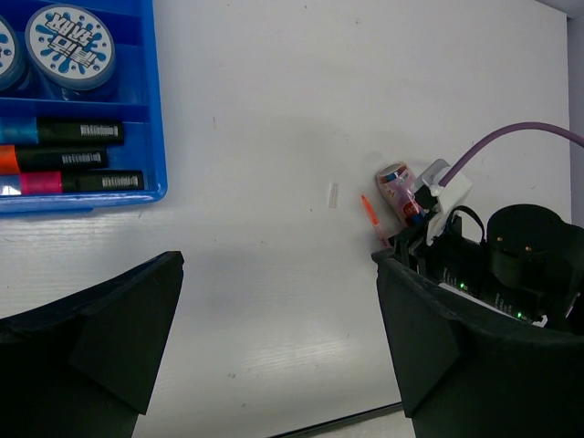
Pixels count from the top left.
Operator: Which is the closer of the two, the tray at (157, 109) or the orange stick at (371, 217)? Format: JSON
Robot: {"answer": "tray"}
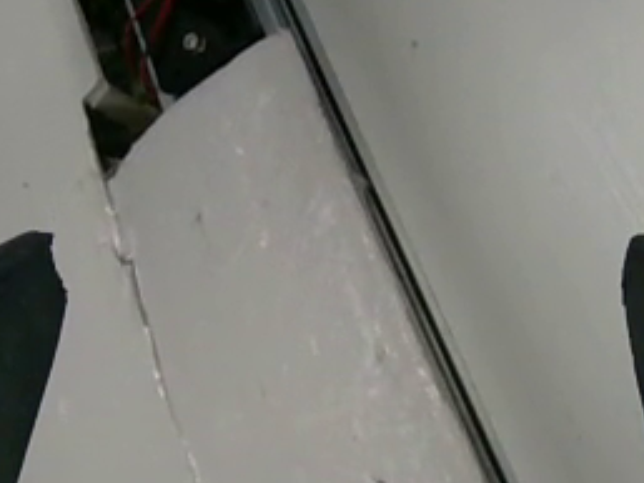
Operator: Which is the closer of the two, the spot at (585, 271) or the spot at (71, 11)? Format: JSON
Robot: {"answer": "spot at (585, 271)"}
